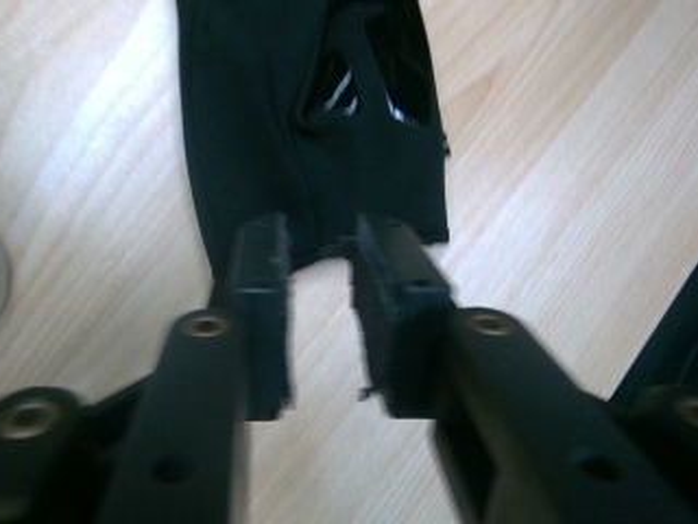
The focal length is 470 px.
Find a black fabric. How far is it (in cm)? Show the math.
Position in the image: (315, 136)
Endpoints: (187, 140), (436, 110)
Span in the image = sqrt((436 - 187)^2 + (140 - 110)^2) = 251 px
Physical span ≈ 9.8 cm
Distance = focal length * physical span / span in the image = 470 * 9.8 / 251 = 18.4 cm
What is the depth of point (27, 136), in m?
0.177
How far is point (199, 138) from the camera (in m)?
0.176
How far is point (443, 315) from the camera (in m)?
0.081
